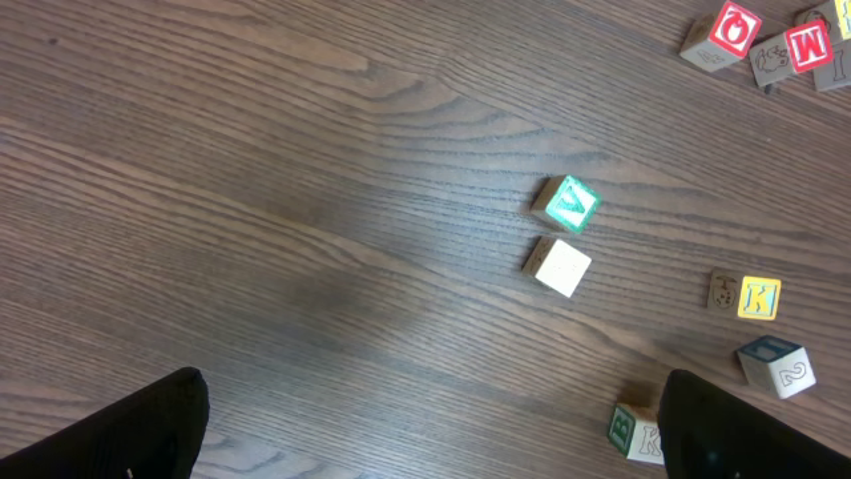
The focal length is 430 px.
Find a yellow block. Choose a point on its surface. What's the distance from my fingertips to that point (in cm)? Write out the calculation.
Where the fingertips would meet: at (422, 393), depth ~ 9.5 cm
Yellow block: at (761, 288), depth ~ 30.3 cm
Ahead = object depth - fingertip depth = 30.3 - 9.5 = 20.8 cm
Right of the fingertips ~ 23.8 cm
Down from the fingertips ~ 0.0 cm
Straight-line distance = sqrt(ahead**2 + right**2 + down**2) = sqrt(20.8**2 + 23.8**2 + 0.0**2) = 31.6 cm
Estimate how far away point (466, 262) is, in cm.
31.3
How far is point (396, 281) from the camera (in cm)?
30.9
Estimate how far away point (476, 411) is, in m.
0.322
